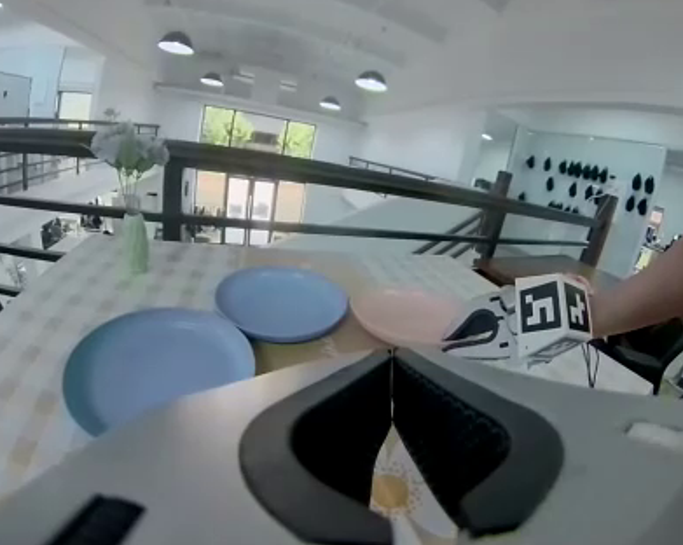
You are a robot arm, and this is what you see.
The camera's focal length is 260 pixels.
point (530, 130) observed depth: 3.27 metres.
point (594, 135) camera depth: 2.41 metres.
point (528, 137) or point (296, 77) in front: Point (528, 137).
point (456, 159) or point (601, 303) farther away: Point (456, 159).
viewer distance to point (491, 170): 3.94 metres.
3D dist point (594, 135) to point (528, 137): 1.18 metres.
